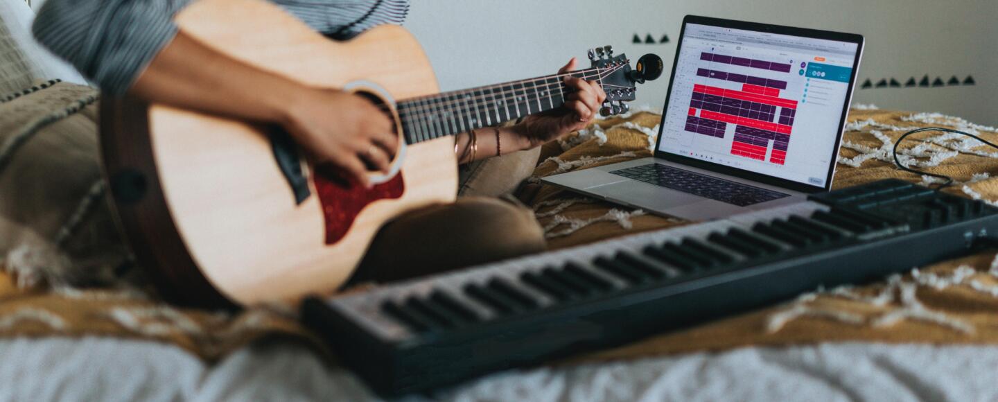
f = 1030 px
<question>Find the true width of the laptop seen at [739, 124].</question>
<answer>33 centimetres</answer>
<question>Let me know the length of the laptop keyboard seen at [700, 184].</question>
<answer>28 centimetres</answer>
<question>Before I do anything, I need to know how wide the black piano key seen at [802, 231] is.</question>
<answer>1 centimetre</answer>
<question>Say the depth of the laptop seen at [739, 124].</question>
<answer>165 centimetres</answer>
